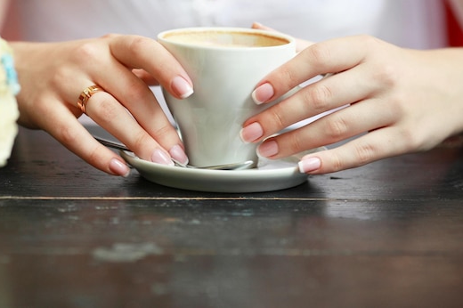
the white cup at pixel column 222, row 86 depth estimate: 27 inches
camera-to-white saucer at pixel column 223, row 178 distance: 27 inches
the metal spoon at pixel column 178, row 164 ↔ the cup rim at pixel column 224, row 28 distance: 4 inches
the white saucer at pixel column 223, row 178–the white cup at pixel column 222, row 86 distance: 2 inches
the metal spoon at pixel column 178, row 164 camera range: 29 inches
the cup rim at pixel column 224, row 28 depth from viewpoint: 30 inches
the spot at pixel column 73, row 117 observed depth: 30 inches
